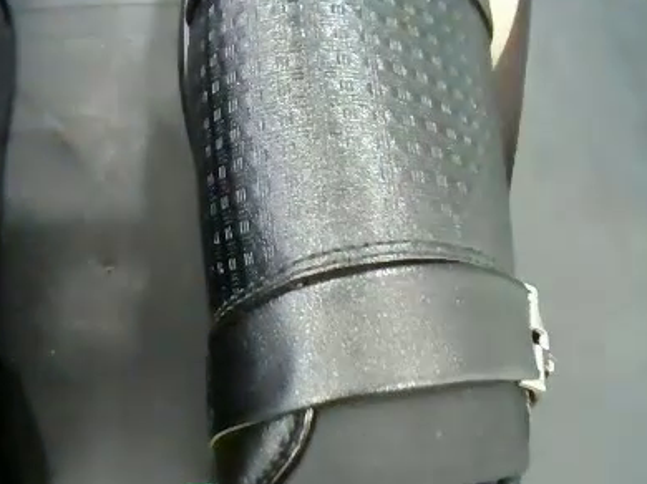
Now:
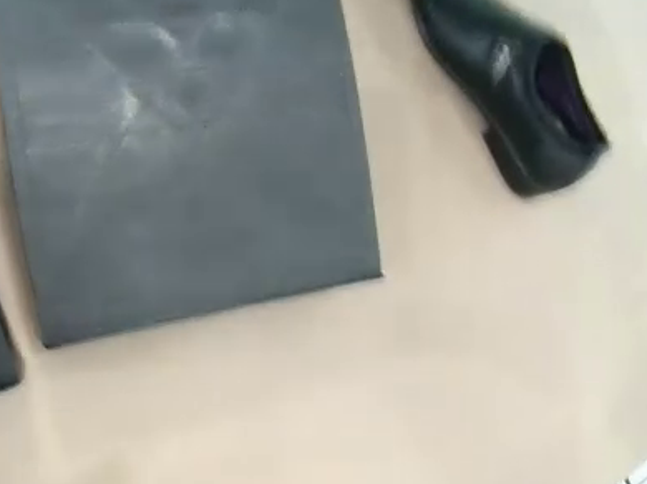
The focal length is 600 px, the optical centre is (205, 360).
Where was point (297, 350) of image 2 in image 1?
out of view
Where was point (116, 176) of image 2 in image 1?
[583, 374]
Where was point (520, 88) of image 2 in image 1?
out of view
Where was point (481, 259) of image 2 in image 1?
out of view
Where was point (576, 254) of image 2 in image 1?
out of view
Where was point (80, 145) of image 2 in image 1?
[567, 321]
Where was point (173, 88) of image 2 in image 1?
out of view
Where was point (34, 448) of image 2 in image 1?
out of view
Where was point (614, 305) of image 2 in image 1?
out of view
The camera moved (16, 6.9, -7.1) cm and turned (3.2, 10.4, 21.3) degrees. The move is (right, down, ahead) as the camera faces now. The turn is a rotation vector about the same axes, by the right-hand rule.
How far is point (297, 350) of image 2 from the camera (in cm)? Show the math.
Same point in image 1: out of view, so can't triangulate
Depth: about 42.0 cm
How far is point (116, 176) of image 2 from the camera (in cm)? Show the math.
Same point in image 1: (583, 374)
Lens distortion: too large to triangulate
Depth: about 31.6 cm
